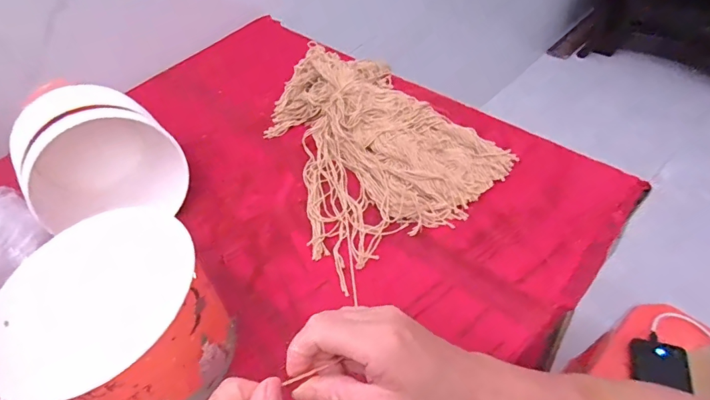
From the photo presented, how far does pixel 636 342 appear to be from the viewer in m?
0.662

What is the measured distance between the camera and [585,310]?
1594mm

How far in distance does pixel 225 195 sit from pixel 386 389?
400 mm

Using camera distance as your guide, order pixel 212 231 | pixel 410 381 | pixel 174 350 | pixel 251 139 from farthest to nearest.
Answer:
pixel 251 139 → pixel 212 231 → pixel 174 350 → pixel 410 381

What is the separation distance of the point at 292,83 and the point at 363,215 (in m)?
0.279

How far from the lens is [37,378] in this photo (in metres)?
0.289

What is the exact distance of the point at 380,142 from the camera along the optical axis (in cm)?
55.9

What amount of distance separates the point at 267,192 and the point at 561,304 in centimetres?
37.7

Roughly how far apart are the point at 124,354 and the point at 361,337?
171 mm

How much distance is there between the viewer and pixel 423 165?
20.50 inches

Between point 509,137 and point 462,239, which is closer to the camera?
point 462,239

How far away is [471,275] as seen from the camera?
44.4 cm

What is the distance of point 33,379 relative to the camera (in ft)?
0.946

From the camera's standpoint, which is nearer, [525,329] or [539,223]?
[525,329]

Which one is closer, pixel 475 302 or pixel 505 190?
pixel 475 302

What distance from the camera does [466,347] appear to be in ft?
1.334

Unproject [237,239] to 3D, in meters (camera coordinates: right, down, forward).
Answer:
(-0.150, 0.051, 0.540)

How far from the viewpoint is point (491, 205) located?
49.2cm

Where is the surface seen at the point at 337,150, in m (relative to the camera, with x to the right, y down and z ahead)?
(-0.023, -0.066, 0.566)

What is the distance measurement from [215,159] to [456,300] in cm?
40.9

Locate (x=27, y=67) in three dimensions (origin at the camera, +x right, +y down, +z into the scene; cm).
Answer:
(-54.3, -21.9, 70.2)

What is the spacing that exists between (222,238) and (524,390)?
15.34 inches

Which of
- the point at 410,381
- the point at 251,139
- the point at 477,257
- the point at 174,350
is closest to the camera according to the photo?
the point at 410,381
